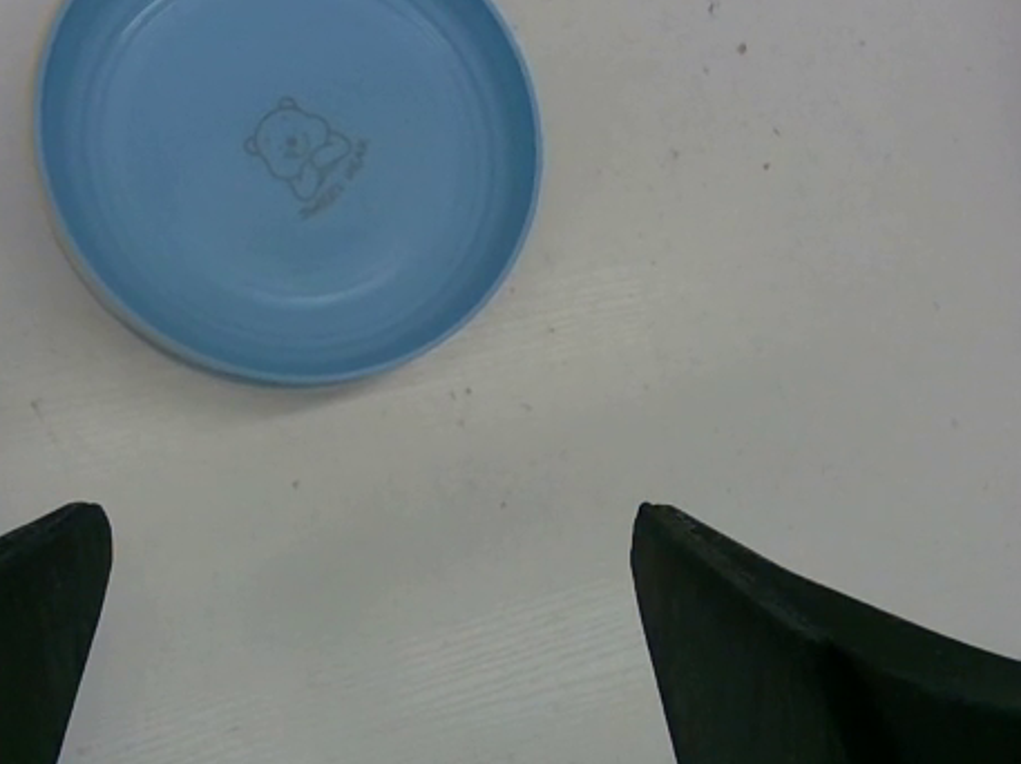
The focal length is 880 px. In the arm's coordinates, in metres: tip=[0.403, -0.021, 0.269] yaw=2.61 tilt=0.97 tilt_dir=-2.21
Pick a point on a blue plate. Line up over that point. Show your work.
Blue plate: pixel (289, 123)
Going straight down, the gripper lands at: (304, 505)
Error right in the image ≈ -0.010 m
Error up in the image ≈ 0.168 m
Image right, in the arm's axes = (cos(yaw), sin(yaw)) = (cos(2.61), sin(2.61)) = (-0.862, 0.507)
Image up, in the arm's axes = (-sin(yaw), cos(yaw)) = (-0.507, -0.862)
Move = error right × image right + error up × image up = -0.010 × (-0.862, 0.507) + 0.168 × (-0.507, -0.862) = (-0.077, -0.150) m
Goal = tip + move = (0.403, -0.021) + (-0.077, -0.150) = (0.326, -0.171) m
Length of the move = √((-0.077)² + (-0.150)²) = 0.169 m
Lined up before the move (within 0.02 m)? 0.169 ≥ 0.02, so no
